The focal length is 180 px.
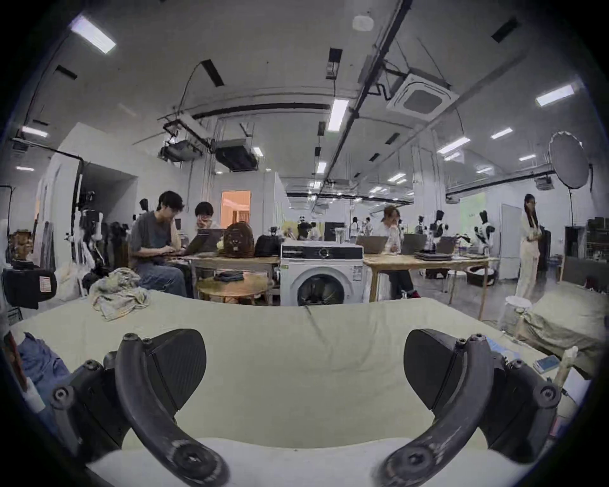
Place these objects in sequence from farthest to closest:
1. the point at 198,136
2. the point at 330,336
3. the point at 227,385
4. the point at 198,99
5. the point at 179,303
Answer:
the point at 198,136
the point at 198,99
the point at 179,303
the point at 330,336
the point at 227,385

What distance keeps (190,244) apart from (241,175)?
5.319 metres

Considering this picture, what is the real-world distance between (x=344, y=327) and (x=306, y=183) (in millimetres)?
7612

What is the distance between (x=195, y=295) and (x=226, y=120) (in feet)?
19.622

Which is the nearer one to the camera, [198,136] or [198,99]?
[198,99]

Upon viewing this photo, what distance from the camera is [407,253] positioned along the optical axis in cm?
157.8

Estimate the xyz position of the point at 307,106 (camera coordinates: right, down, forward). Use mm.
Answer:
(62, -2895, 3094)

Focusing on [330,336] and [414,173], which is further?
[414,173]

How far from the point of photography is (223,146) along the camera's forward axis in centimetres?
428.8

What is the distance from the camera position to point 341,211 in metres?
7.876

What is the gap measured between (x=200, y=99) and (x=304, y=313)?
5.106 meters

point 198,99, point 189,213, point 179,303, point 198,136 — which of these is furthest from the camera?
point 189,213

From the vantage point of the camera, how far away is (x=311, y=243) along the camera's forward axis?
52.28 inches

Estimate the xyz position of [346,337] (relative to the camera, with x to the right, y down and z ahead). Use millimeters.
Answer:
(141, 319, 547)

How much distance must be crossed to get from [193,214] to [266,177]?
280.4 centimetres

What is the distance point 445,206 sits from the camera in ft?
16.821

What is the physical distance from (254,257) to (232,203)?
5283 millimetres

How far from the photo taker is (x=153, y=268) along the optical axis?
114.1cm

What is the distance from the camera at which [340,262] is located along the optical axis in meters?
1.216

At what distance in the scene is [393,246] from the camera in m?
1.834

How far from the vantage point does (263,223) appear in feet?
19.769

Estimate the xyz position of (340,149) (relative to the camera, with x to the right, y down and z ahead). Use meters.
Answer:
(1.132, -2.981, 5.172)

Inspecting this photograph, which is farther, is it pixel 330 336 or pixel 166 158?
pixel 166 158
